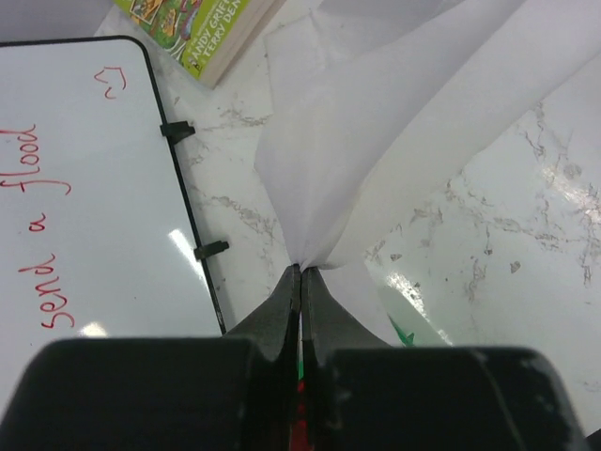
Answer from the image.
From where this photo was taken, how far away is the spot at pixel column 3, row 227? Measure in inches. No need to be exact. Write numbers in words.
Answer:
fourteen inches
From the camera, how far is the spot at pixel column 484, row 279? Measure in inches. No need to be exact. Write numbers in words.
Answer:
thirteen inches
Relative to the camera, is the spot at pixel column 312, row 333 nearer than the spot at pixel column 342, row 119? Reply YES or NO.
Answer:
YES
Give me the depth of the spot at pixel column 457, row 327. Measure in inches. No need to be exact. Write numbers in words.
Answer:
thirteen inches
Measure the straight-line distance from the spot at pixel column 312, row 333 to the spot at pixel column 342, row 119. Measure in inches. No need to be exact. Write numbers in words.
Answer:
nine inches
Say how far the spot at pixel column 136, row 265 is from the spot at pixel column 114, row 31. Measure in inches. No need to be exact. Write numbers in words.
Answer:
thirteen inches
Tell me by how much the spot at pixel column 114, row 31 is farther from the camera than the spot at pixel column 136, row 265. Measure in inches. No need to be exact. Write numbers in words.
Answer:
four inches
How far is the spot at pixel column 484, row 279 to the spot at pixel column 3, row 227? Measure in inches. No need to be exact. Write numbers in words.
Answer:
eighteen inches
